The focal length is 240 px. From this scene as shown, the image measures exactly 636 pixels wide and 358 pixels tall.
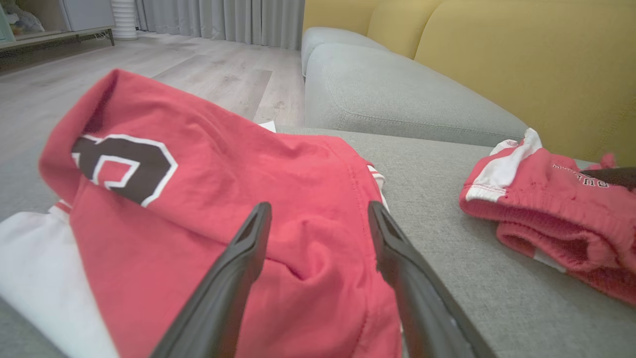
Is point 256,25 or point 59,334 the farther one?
point 256,25

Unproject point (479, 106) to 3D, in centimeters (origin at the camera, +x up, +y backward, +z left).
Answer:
(21.8, -61.9, -41.8)

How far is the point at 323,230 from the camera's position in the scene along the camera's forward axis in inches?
5.80

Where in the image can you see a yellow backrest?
[497, 49]

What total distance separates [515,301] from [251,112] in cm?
132.8

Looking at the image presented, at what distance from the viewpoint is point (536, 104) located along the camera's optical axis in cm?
66.6

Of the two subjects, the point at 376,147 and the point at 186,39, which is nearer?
the point at 376,147

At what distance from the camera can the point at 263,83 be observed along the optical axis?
1726mm

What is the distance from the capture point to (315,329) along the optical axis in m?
0.101

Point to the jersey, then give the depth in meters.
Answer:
(223, 199), 0.126 meters

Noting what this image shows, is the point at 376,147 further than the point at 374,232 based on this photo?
Yes

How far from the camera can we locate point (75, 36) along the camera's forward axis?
2.002 m

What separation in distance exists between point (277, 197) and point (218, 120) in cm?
6.6

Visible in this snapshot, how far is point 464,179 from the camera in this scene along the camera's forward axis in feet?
0.803

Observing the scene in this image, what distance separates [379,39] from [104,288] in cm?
233.3

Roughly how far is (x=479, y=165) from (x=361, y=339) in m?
0.180

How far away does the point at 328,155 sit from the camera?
0.215m

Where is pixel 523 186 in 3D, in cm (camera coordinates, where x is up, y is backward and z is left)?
(0.2, -16.7, -14.4)

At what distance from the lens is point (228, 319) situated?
61 mm
